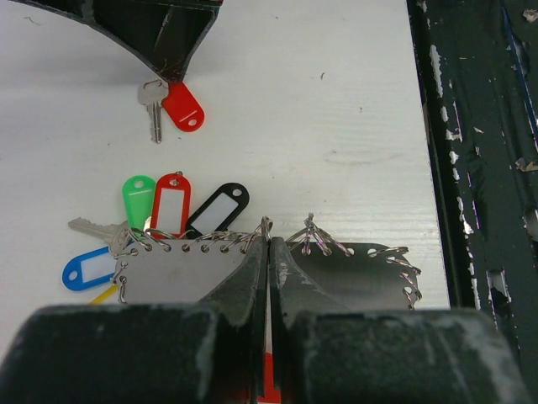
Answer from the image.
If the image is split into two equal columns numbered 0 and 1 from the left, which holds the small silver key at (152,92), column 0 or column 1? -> Column 0.
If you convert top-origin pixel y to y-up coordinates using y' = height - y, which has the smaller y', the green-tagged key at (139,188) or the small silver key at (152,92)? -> The green-tagged key.
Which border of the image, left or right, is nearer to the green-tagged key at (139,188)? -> Left.
